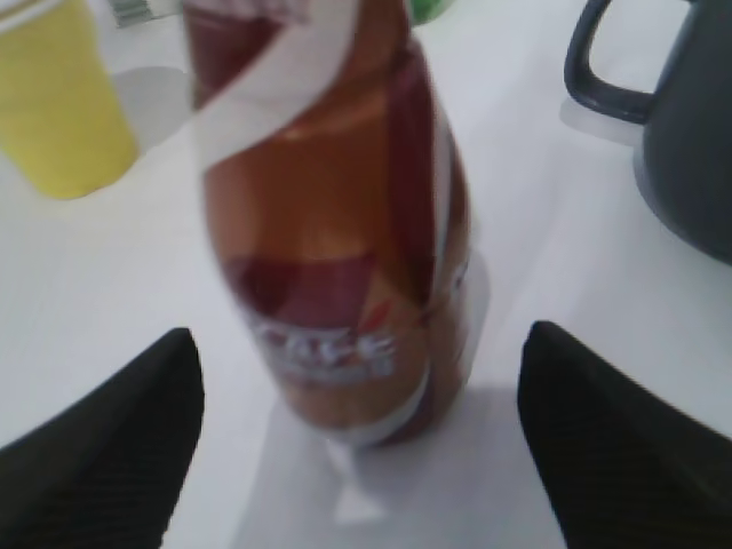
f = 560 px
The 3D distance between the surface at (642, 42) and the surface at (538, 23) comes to 4.9 centimeters.
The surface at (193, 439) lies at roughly 11.6 centimeters from the camera.
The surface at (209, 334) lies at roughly 19.4 centimeters from the camera.
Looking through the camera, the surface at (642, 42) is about 25.5 centimeters away.
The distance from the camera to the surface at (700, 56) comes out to 15.8 centimeters.
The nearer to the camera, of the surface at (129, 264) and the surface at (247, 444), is the surface at (247, 444).
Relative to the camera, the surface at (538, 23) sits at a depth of 27.8 centimeters.
